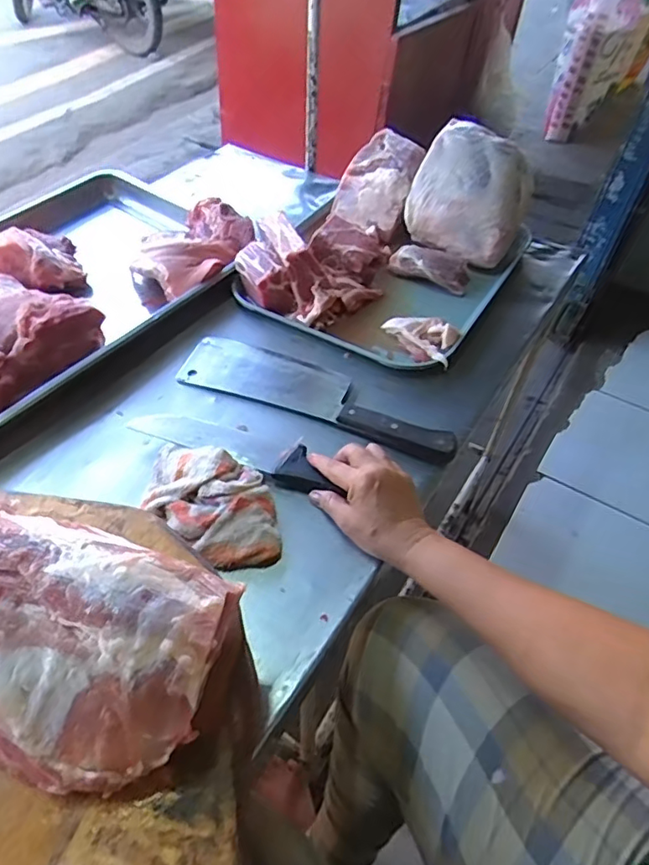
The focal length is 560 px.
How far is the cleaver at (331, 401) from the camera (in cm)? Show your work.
Endpoints: (189, 354), (457, 441)
True span ≈ 35.1 cm
Span in the image = √((457 - 189)² + (441 - 354)²) = 282 px
Distance from the camera = focal length × true span / span in the image = 560 × 35.1 / 282 = 69.7 cm
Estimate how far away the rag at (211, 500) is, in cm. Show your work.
Endpoints: (159, 456), (280, 557)
True span ≈ 16.4 cm
Span in the image = √((280 - 159)² + (557 - 456)²) = 158 px
Distance from the camera = focal length × true span / span in the image = 560 × 16.4 / 158 = 58.1 cm
